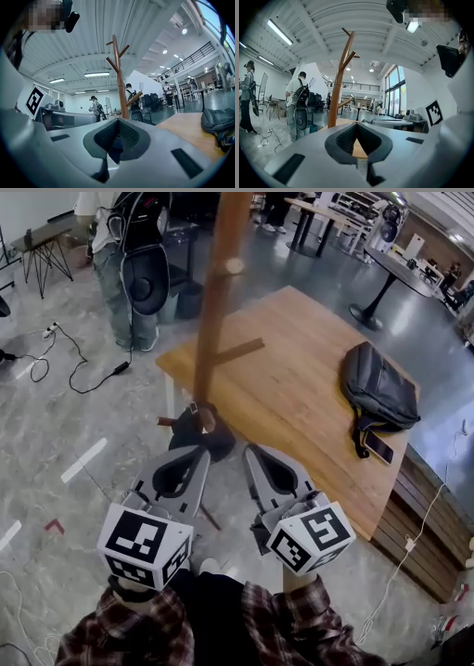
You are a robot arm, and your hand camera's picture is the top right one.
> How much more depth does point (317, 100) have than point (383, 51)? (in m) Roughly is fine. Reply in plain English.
1.7 metres behind.
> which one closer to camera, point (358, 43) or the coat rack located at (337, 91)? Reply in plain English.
The coat rack located at (337, 91) is closer.
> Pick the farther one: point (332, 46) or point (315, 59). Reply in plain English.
Probably point (315, 59).
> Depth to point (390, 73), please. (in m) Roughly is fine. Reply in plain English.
It's 4.9 metres away.
